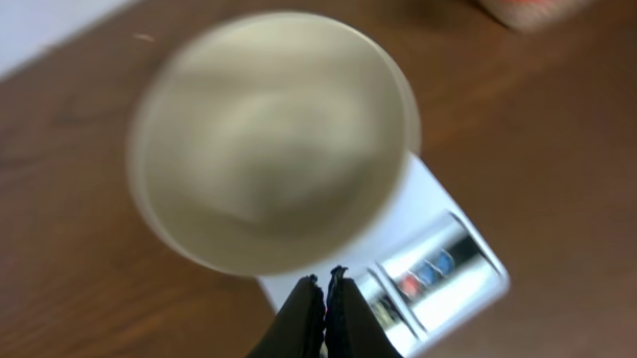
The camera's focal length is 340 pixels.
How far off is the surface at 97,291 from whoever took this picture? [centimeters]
28.9 centimeters
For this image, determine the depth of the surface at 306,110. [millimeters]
269 millimeters
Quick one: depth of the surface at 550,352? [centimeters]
22.8 centimeters
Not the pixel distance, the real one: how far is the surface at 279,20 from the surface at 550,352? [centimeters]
29.3 centimeters
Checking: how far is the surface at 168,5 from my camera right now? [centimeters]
38.9 centimeters
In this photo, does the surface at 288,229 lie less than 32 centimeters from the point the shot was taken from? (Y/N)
Y
